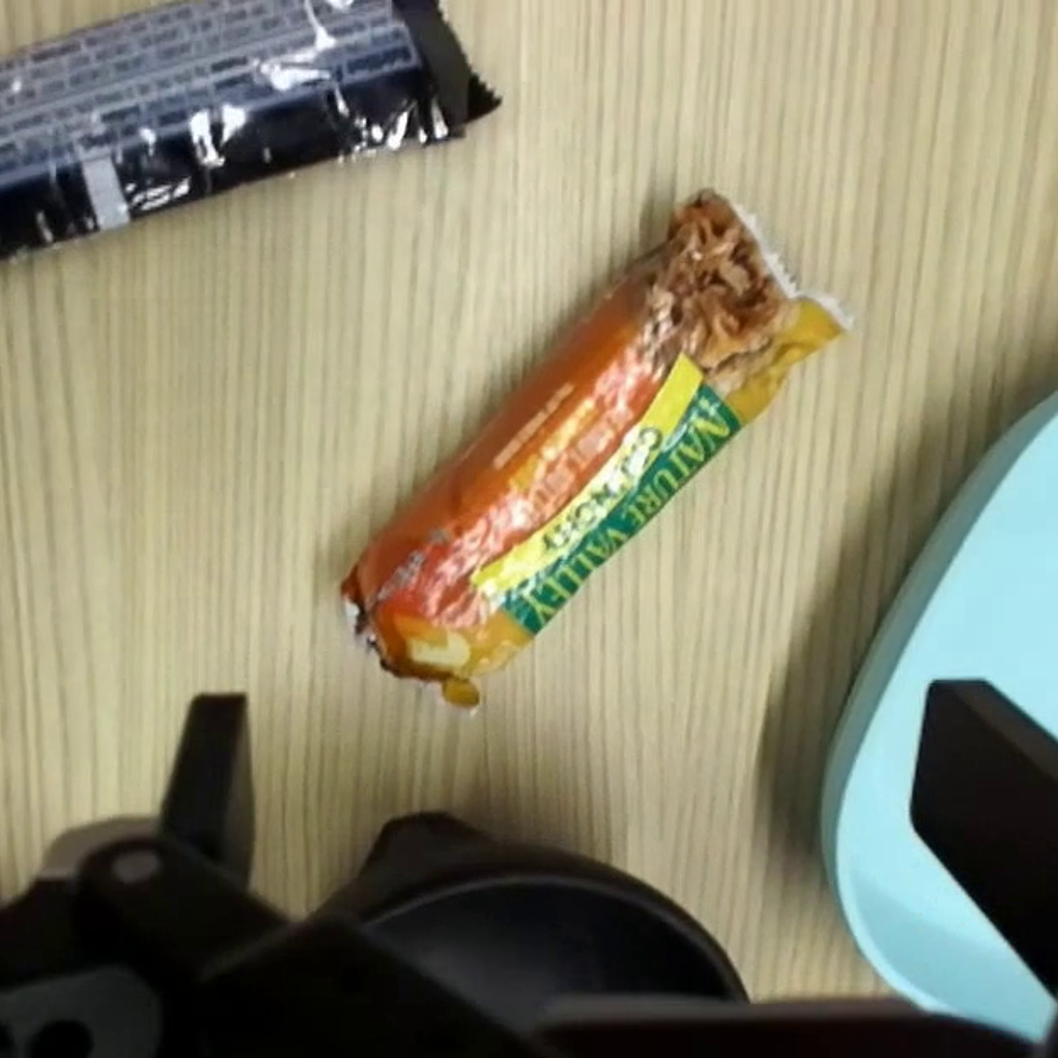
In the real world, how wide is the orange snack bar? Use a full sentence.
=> The orange snack bar is approximately 4.1 cm in width.
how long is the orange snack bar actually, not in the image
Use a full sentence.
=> The longest measurement of the orange snack bar is around 12.0 cm.
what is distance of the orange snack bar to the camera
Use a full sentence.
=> Seen from the camera, the orange snack bar lies at a depth of 26.1 cm.
